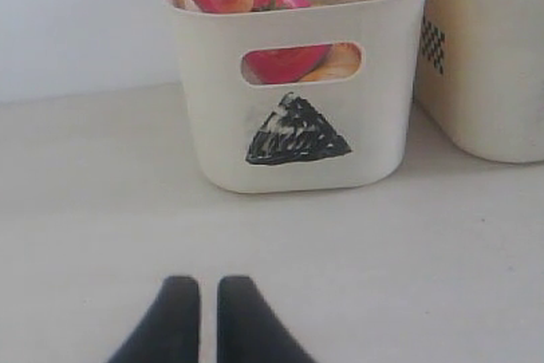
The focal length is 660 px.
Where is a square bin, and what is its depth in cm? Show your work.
Position in the image: (331, 133)
Edges: (179, 66), (417, 48)
Size in the image = √((417 − 179)² + (66 − 48)²) = 239 px
Physical size ≈ 15.6 cm
Distance from the camera = focal length × physical size / size in the image = 660 × 15.6 / 239 = 43.1 cm
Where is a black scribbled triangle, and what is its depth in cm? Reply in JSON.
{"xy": [295, 133], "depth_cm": 44.5}
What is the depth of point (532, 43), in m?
0.415
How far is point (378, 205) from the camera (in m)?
0.460
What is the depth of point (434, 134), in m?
0.533
